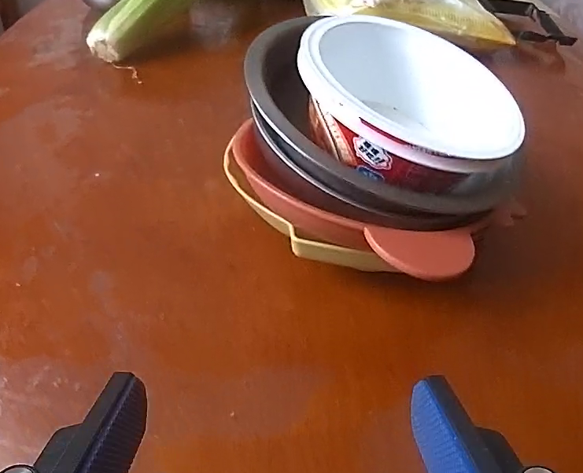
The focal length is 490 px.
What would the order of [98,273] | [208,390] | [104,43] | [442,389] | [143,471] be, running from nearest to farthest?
[442,389], [143,471], [208,390], [98,273], [104,43]

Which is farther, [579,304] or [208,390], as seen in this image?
[579,304]

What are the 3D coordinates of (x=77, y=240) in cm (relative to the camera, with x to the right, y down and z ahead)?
(-11.3, 0.2, 24.0)

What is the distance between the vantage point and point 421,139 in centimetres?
17.6

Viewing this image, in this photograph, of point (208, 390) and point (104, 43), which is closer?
point (208, 390)

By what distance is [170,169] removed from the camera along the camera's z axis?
28.9 centimetres

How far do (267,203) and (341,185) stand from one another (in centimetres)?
3.6

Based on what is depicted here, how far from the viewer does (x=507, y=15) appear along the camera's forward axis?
64.6 cm

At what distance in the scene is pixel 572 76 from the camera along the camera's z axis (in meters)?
0.498

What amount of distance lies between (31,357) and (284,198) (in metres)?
0.131

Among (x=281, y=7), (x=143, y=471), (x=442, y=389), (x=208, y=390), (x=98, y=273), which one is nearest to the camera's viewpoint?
(x=442, y=389)

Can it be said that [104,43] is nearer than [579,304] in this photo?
No

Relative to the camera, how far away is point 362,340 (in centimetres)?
21.1

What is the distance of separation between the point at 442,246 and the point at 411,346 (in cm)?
5.3

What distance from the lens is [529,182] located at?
1.035ft

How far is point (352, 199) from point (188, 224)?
10.5 cm

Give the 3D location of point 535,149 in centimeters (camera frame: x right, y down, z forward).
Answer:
(19.6, -7.1, 35.2)

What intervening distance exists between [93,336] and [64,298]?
2.9 cm

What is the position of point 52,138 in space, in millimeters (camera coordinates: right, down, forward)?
(-167, -70, 307)

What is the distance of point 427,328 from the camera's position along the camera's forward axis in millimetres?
219

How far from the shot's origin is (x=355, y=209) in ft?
0.613

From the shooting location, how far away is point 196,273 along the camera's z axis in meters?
0.232

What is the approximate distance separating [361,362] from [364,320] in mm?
24
